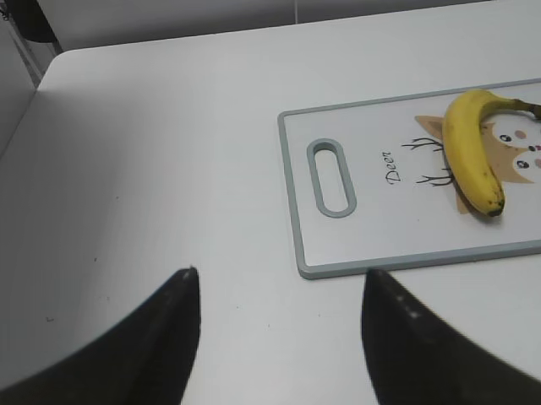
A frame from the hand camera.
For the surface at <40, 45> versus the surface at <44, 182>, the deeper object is the surface at <40, 45>.
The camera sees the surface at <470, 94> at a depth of 0.46 m.
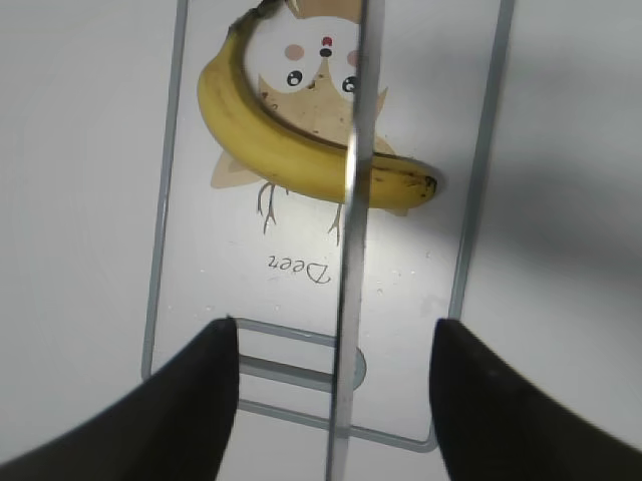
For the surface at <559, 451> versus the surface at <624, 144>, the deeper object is the surface at <624, 144>.
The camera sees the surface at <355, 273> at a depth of 0.34 m.
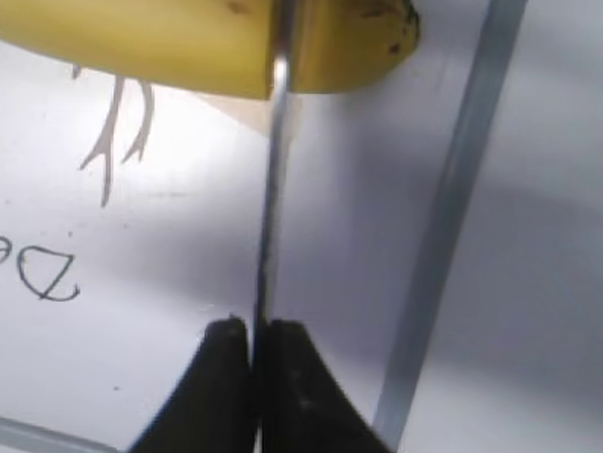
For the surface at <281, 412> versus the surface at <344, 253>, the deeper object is the surface at <344, 253>.
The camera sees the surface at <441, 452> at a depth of 0.21 m.
